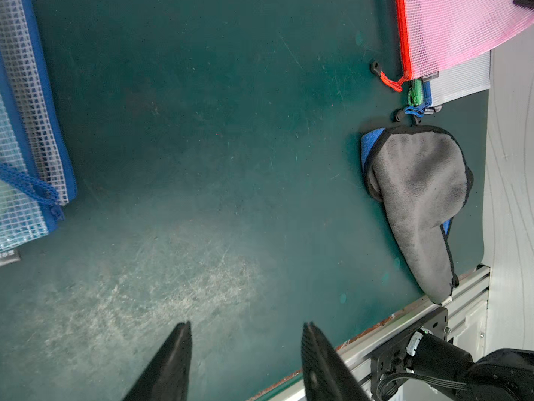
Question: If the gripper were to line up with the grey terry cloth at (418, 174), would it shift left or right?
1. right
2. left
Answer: 1. right

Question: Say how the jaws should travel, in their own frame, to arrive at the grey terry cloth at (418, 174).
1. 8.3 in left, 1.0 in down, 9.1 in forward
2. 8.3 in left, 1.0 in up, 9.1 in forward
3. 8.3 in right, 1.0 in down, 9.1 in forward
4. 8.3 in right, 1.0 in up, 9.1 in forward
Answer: 3. 8.3 in right, 1.0 in down, 9.1 in forward

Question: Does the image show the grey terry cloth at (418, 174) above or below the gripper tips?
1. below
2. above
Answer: 2. above

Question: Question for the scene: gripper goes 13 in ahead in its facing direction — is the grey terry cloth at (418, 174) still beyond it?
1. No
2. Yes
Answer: 1. No

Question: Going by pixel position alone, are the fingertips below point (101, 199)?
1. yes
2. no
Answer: 1. yes

